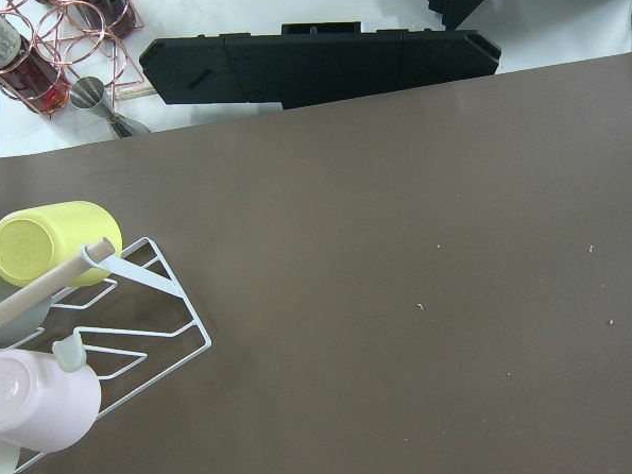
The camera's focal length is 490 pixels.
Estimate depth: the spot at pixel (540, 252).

That's 48.5 centimeters.

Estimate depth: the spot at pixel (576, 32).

That's 65.9 centimeters.

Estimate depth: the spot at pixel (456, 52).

That's 51.9 centimeters.

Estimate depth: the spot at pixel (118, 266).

That's 37.3 centimeters.

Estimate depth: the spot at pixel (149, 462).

That's 46.5 centimeters.

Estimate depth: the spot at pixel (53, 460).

That's 47.3 centimeters.

